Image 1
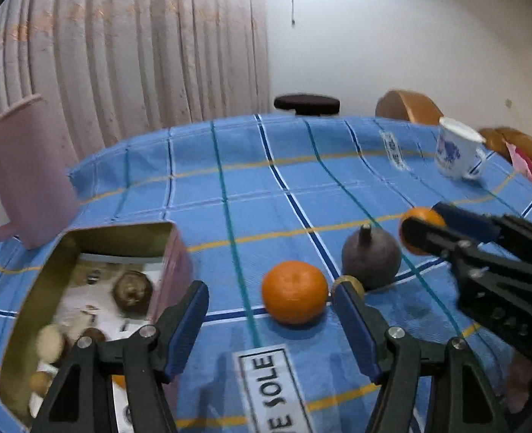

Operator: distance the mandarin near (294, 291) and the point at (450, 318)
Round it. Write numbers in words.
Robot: fourteen centimetres
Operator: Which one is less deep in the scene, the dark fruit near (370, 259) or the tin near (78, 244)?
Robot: the dark fruit
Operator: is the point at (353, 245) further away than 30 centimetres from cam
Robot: no
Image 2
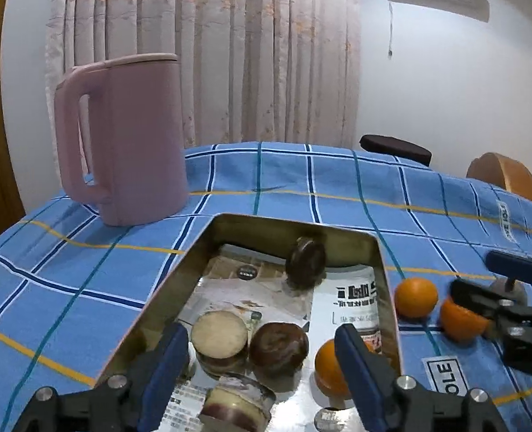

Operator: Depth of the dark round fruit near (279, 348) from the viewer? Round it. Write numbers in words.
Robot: fourteen centimetres
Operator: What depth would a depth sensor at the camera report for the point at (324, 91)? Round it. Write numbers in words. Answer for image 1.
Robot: two hundred twenty-one centimetres
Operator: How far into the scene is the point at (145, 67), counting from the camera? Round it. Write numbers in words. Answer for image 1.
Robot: ninety-three centimetres
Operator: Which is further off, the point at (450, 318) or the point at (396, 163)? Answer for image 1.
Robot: the point at (396, 163)
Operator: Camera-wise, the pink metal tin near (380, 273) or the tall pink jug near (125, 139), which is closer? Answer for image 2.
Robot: the pink metal tin
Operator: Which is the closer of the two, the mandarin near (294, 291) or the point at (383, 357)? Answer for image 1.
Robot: the point at (383, 357)
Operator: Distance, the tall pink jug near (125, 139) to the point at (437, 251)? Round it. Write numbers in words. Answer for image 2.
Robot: forty centimetres
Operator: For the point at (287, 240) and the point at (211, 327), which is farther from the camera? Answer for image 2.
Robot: the point at (287, 240)
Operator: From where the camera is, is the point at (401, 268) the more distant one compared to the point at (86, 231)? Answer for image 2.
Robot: no
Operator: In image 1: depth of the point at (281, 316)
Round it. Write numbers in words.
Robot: fourteen centimetres
